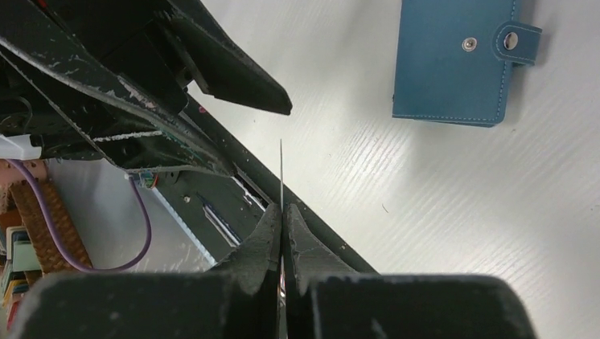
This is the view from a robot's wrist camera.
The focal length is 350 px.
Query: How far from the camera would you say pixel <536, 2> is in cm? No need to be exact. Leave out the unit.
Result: 23
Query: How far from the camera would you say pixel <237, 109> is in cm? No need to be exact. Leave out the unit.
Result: 39
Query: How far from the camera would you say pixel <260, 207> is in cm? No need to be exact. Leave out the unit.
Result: 39
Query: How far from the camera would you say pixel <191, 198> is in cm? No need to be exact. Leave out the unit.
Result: 46
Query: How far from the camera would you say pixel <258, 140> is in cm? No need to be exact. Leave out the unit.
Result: 38
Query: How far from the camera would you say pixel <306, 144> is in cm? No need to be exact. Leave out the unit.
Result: 34
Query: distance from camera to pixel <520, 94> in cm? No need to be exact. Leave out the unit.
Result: 24
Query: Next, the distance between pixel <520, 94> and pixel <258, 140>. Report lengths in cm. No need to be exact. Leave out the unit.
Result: 24
